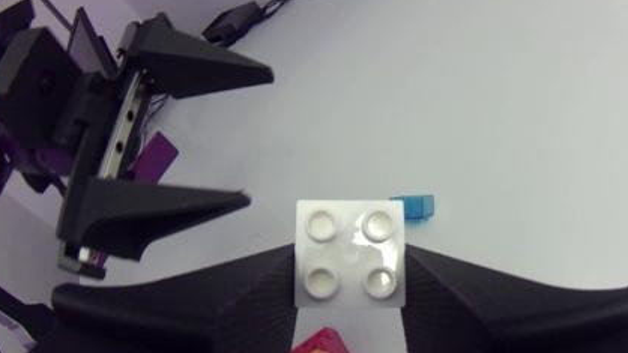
point (x=622, y=131) observed depth: 217 mm.
point (x=404, y=119) depth value: 388 mm.
sensor-to-point (x=226, y=168) distance: 555 mm.
point (x=454, y=215) camera distance: 287 mm.
range to point (x=187, y=59): 163 mm.
